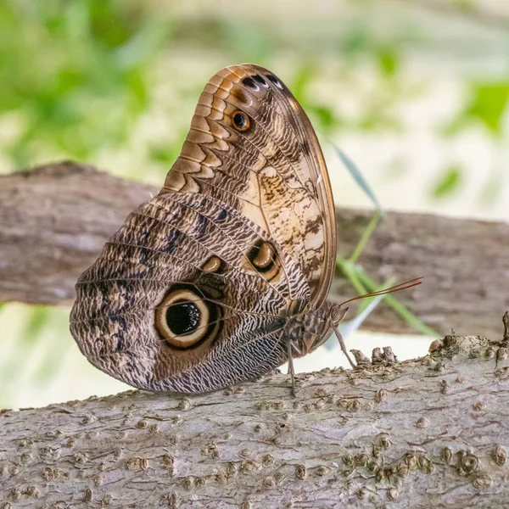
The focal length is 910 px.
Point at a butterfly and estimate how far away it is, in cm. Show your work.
Position in the image: (220, 250)
Edges: (149, 388), (294, 97)
Span in the image = sqrt((294 - 149)^2 + (388 - 97)^2) = 325 px
Physical span ≈ 8.0 cm
Distance from the camera = focal length * physical span / span in the image = 910 * 8.0 / 325 = 22.4 cm
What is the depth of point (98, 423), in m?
0.209
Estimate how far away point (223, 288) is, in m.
0.226
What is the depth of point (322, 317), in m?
0.225
